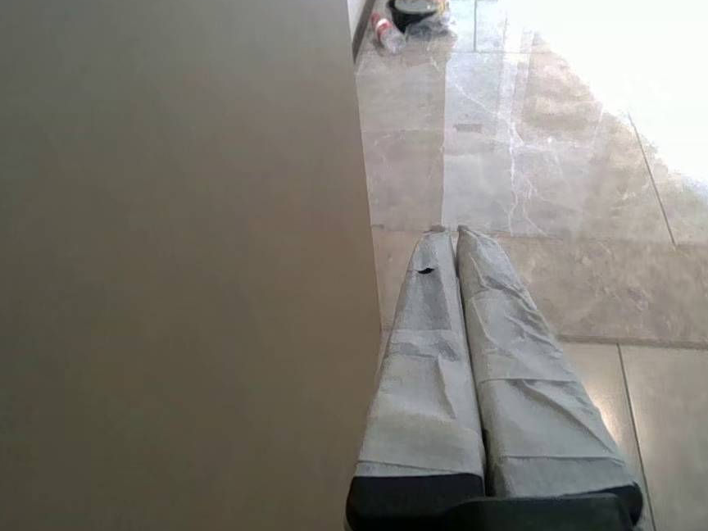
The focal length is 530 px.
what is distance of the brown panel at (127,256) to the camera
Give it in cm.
~20.1 centimeters
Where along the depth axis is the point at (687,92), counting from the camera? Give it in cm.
~137.2 centimeters
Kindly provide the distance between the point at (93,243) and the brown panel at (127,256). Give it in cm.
~1.9 centimeters
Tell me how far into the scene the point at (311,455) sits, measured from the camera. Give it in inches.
~19.0 inches
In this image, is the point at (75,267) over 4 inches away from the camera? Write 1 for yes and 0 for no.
1
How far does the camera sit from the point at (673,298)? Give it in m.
~0.911 meters
